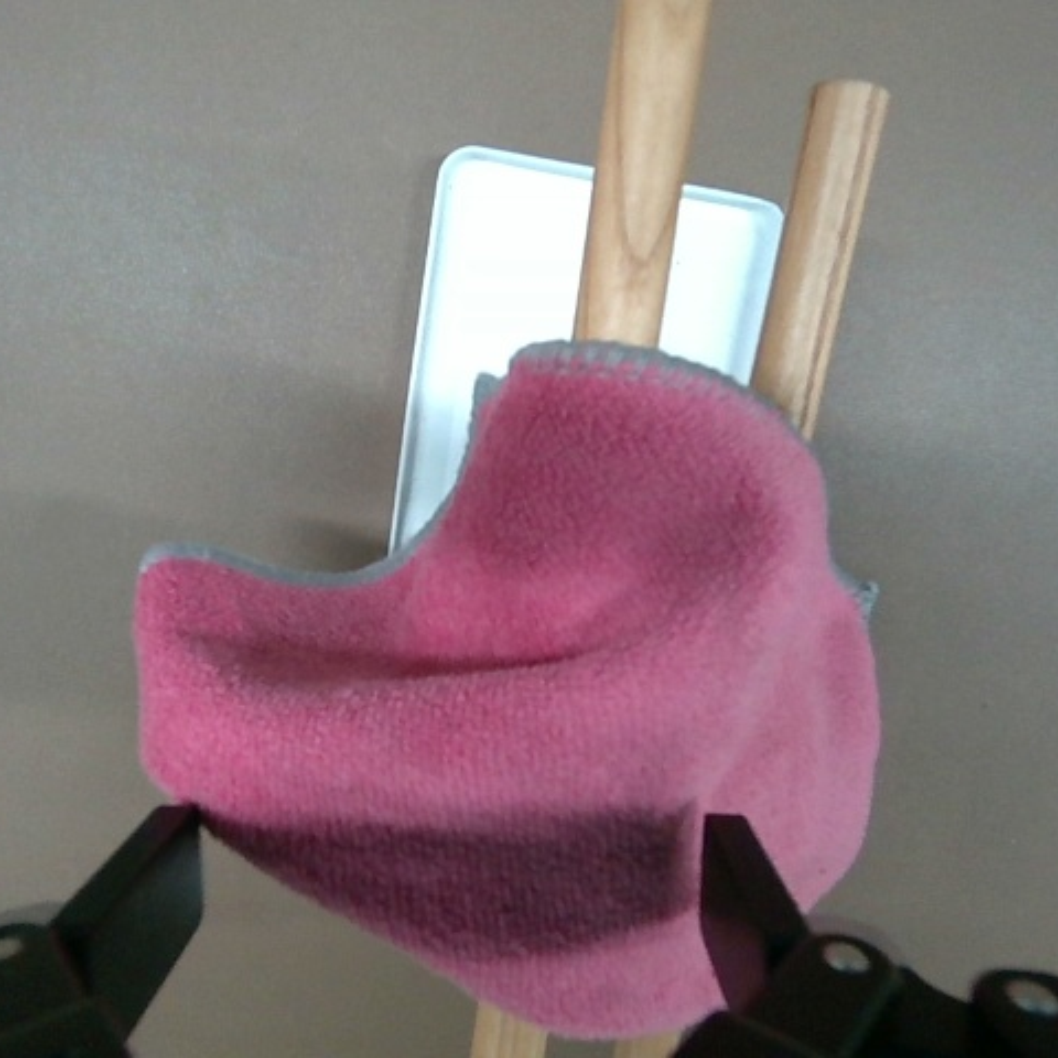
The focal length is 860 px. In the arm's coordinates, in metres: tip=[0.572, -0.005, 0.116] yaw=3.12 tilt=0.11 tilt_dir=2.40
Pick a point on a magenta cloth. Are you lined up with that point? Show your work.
Magenta cloth: at (472, 739)
Going straight down, the gripper lands at: (453, 861)
Error right in the image ≈ 0.003 m
Error up in the image ≈ 0.035 m
Image right, in the arm's axes = (cos(yaw), sin(yaw)) = (cos(3.12), sin(3.12)) = (-1.000, 0.022)
Image up, in the arm's axes = (-sin(yaw), cos(yaw)) = (-0.022, -1.000)
Move = error right × image right + error up × image up = 0.003 × (-1.000, 0.022) + 0.035 × (-0.022, -1.000) = (-0.004, -0.035) m
Goal = tip + move = (0.572, -0.005) + (-0.004, -0.035) = (0.568, -0.040) m
Distance to move = √((-0.004)² + (-0.035)²) = 0.035 m
Lined up (within 0.02 m)? 0.035 ≥ 0.02, so no
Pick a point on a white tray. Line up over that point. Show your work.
White tray: at (512, 210)
Going straight down, the gripper lands at: (453, 861)
Error right in the image ≈ 0.024 m
Error up in the image ≈ 0.145 m
Image right, in the arm's axes = (cos(yaw), sin(yaw)) = (cos(3.12), sin(3.12)) = (-1.000, 0.022)
Image up, in the arm's axes = (-sin(yaw), cos(yaw)) = (-0.022, -1.000)
Move = error right × image right + error up × image up = 0.024 × (-1.000, 0.022) + 0.145 × (-0.022, -1.000) = (-0.027, -0.144) m
Goal = tip + move = (0.572, -0.005) + (-0.027, -0.144) = (0.545, -0.149) m
Distance to move = √((-0.027)² + (-0.144)²) = 0.147 m
Lined up before the move (within 0.02 m)? 0.147 ≥ 0.02, so no
